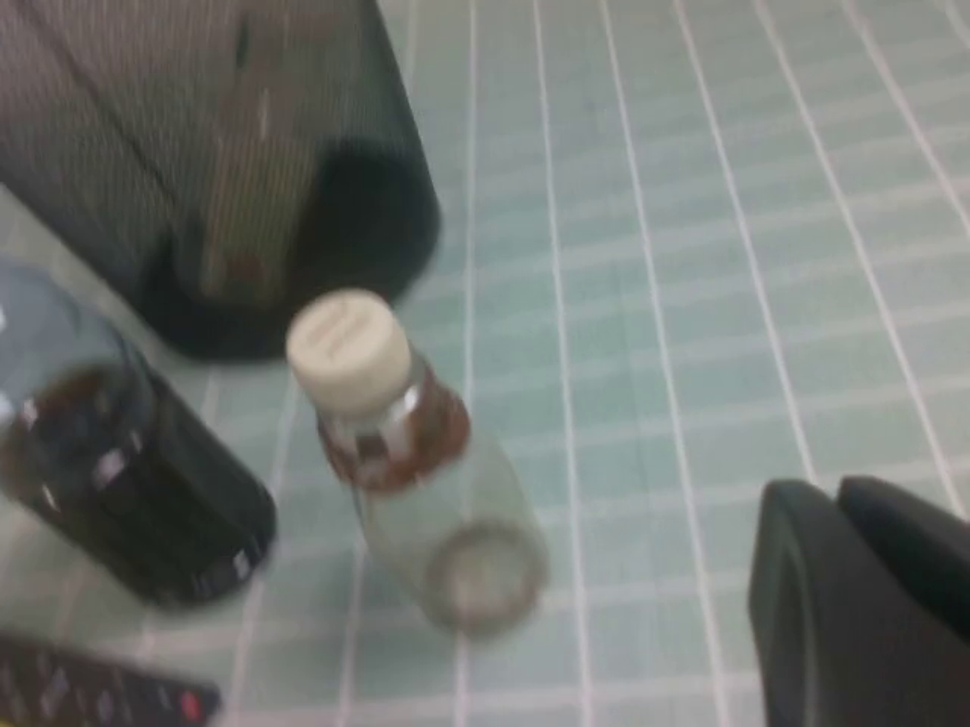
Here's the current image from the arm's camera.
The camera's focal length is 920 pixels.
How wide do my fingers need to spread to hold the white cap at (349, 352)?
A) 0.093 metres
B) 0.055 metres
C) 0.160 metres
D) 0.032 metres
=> D
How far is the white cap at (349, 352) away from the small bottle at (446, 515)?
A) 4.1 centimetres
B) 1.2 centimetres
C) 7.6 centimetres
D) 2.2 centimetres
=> C
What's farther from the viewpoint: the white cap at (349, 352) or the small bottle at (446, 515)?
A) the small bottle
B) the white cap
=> A
